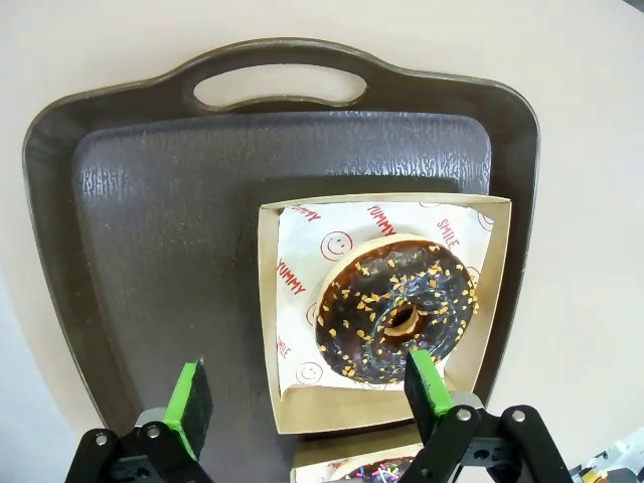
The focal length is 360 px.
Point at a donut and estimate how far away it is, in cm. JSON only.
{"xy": [398, 296], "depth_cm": 18.1}
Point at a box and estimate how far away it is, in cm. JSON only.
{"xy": [338, 408], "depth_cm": 21.9}
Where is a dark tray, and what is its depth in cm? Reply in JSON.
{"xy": [148, 181], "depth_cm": 18.6}
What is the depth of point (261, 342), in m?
0.229
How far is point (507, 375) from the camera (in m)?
0.278
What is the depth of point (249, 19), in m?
0.166
